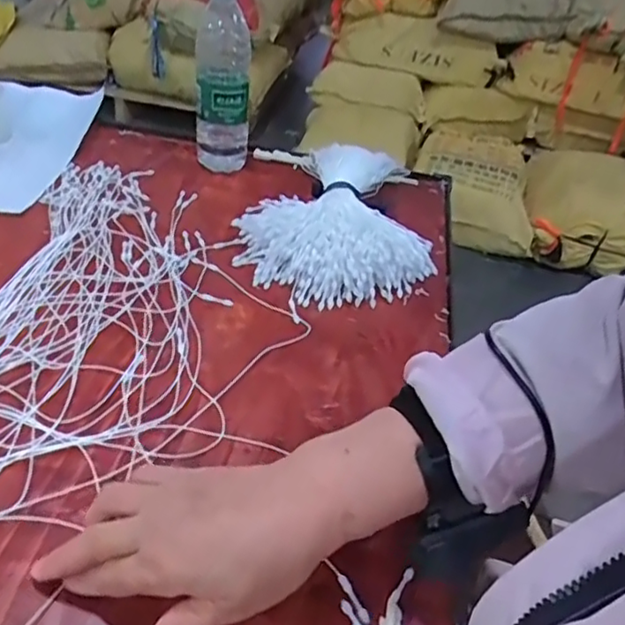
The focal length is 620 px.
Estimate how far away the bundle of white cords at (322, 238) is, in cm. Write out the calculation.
Edges: (232, 262), (434, 262)
Physical size ≈ 22.3 cm
Apparent size = 434 - 232 = 202 px
Depth = focal length * physical size / apparent size = 620 * 22.3 / 202 = 68.4 cm
